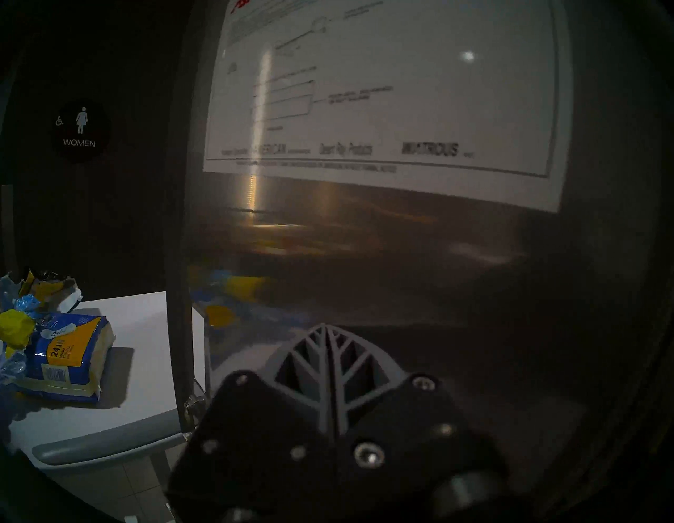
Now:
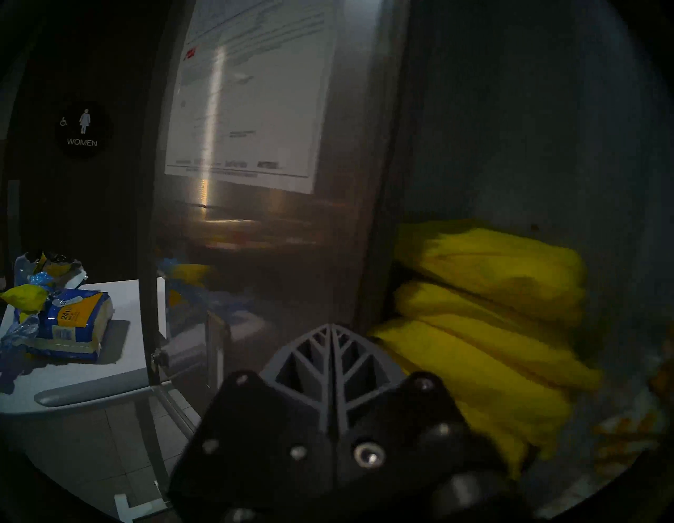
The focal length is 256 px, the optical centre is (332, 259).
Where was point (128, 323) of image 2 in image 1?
[131, 351]
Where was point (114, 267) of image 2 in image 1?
[116, 275]
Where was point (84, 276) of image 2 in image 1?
[79, 296]
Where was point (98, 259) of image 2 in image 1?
[98, 267]
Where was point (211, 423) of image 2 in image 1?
on the gripper
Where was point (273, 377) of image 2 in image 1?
on the gripper
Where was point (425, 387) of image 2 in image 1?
on the gripper
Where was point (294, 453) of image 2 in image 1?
on the gripper
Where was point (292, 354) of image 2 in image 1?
on the gripper
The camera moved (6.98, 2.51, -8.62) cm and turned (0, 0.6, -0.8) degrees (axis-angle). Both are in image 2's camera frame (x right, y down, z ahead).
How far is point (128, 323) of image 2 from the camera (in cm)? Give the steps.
Same point in image 1: (131, 351)
Lens distortion: too large to triangulate
Depth by eye ≈ 50.3 cm
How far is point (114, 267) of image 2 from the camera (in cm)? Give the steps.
Same point in image 1: (116, 275)
Lens distortion: too large to triangulate
Depth by eye ≈ 130.0 cm
